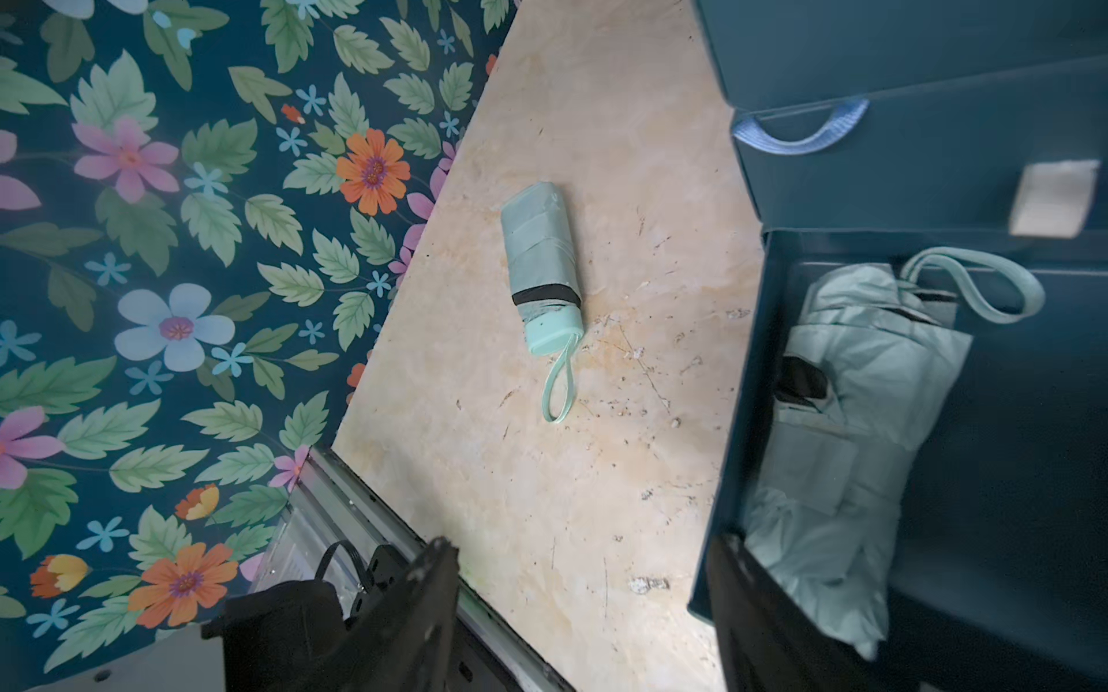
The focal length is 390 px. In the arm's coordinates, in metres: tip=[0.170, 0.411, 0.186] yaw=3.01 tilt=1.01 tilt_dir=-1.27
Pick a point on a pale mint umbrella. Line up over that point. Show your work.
Pale mint umbrella: at (852, 419)
Where the gripper would land: (734, 538)
Offset right in the image ≈ 0.069 m
Offset up in the image ≈ 0.048 m
Image right, in the arm's axes = (cos(yaw), sin(yaw)) = (cos(3.01), sin(3.01)) = (-0.991, 0.131)
Image up, in the arm's axes = (-sin(yaw), cos(yaw)) = (-0.131, -0.991)
Move = offset right · image right + offset up · image up = 0.069 · (-0.991, 0.131) + 0.048 · (-0.131, -0.991) = (-0.075, -0.039) m
Goal = tip + move = (0.170, 0.411) + (-0.075, -0.039) = (0.095, 0.372) m
Distance to move = √((-0.075)² + (-0.039)²) = 0.085 m
Lined up before the move (within 0.02 m)? 0.085 ≥ 0.02, so no
